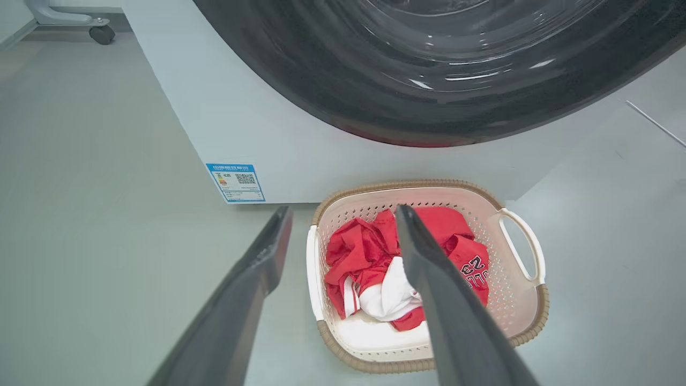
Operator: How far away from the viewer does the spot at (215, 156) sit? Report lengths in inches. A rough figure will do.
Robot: 15 inches.
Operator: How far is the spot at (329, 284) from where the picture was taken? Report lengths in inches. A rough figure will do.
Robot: 15 inches.
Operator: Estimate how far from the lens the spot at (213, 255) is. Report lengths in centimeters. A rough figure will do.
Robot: 46 centimeters.
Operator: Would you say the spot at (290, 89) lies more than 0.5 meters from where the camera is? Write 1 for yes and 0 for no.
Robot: 0
